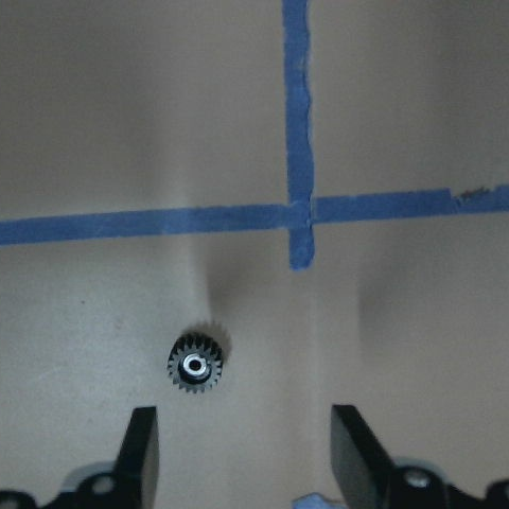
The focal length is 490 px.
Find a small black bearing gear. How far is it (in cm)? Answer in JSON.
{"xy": [196, 355], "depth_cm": 19.5}
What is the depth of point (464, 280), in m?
0.19
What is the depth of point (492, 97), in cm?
17.4
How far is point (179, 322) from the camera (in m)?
0.20
